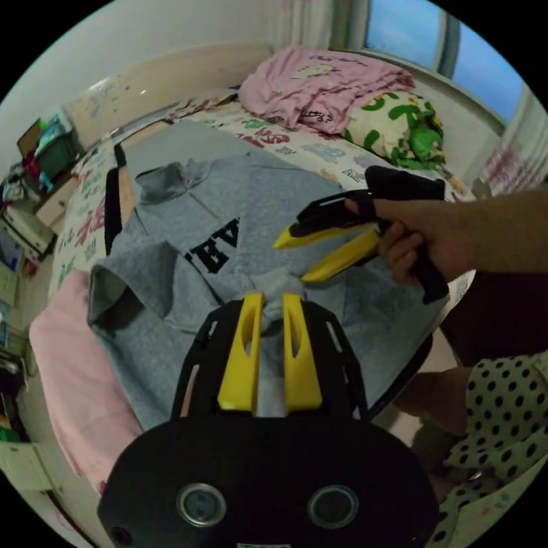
Q1. the depth at point (151, 399)?
A1. 27.4 centimeters.

Q2. Give me the difference in range between point (326, 180) and point (147, 379), the first being farther.
A2. 32.5 centimeters.

Q3. Of the two, point (222, 210) and point (372, 309), which is closest to the camera?
A3. Point (372, 309).

Q4. How far is point (132, 362) from where the picture was taken?
A4. 31.1 centimeters.

Q5. Report the depth value at point (112, 330).
A5. 33.3 centimeters.

Q6. How far apart, point to point, are point (372, 309) and point (222, 210)?
A6. 49.6 centimeters.

Q7. Measure the straight-line distance from point (112, 330) to point (151, 399).
A7. 19.7 centimeters.

